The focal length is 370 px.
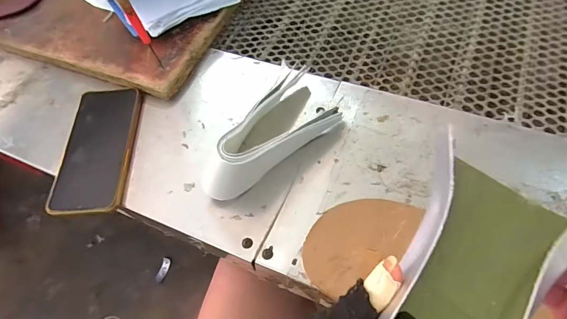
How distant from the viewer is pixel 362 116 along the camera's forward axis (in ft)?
1.367

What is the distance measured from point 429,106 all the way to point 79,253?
110.5 cm

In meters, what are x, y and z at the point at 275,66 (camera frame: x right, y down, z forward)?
(-0.010, -0.118, 0.472)

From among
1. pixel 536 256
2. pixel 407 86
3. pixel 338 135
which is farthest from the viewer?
pixel 407 86

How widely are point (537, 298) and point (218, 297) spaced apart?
383 mm

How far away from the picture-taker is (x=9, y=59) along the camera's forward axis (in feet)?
1.726

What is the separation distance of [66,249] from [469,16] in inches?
47.17

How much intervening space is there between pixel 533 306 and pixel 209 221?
0.279 meters

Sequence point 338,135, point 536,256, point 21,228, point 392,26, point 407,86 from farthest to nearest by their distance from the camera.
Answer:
point 21,228 → point 392,26 → point 407,86 → point 338,135 → point 536,256

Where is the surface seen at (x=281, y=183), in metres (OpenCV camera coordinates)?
(-0.002, 0.025, 0.381)

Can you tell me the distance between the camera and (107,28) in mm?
508

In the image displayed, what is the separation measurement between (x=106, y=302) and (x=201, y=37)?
89.9 centimetres

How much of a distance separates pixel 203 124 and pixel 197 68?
8.9 cm

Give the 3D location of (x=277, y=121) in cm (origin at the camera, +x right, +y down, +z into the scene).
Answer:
(-0.7, -4.4, 43.1)

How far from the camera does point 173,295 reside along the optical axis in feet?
3.438

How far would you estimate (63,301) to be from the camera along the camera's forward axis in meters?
1.067

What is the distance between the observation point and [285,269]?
1.110 feet

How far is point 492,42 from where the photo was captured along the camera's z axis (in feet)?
1.581

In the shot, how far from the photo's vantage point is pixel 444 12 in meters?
0.523

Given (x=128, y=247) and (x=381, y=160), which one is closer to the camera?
(x=381, y=160)

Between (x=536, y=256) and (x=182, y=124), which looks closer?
(x=536, y=256)

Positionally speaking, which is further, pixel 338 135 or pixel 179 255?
pixel 179 255

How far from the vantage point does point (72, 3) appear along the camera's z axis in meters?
0.536
